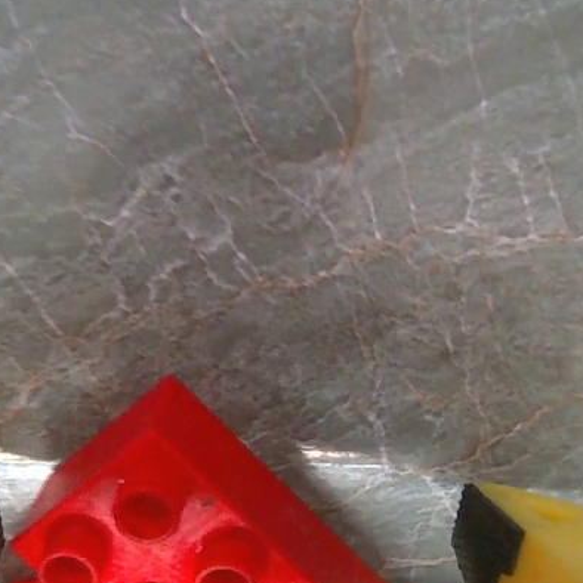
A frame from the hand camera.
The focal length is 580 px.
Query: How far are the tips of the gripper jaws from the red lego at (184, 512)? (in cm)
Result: 1.3 cm
